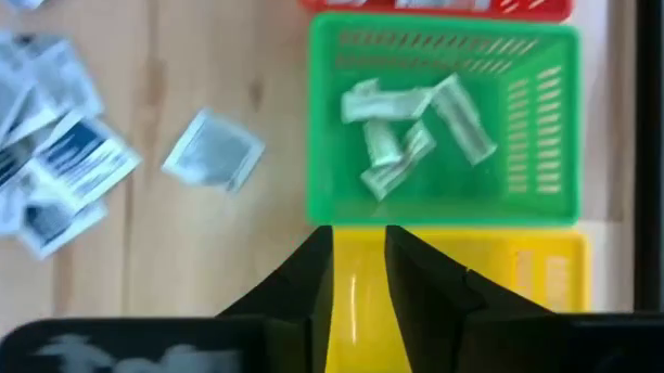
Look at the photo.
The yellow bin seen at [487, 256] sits 245 mm from the camera.
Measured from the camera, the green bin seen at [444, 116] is 245 mm away.
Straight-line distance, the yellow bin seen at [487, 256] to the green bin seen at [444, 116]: 102 mm.
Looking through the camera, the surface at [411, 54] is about 219 mm away.
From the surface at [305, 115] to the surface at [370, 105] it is 44 mm.
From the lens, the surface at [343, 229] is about 185 mm away.
